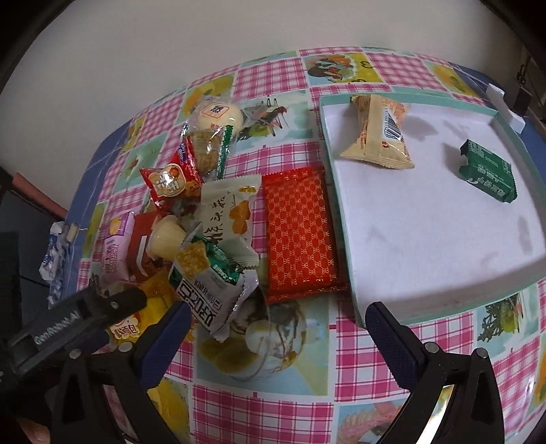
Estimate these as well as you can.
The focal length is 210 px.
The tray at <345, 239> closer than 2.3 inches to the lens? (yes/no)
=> no
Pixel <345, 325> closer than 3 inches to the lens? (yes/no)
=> no
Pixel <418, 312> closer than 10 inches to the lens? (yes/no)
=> yes
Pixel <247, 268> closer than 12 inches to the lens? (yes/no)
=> yes
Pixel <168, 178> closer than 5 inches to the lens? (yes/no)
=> no
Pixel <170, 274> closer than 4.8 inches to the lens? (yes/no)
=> no
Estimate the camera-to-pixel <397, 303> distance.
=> 5.2 inches
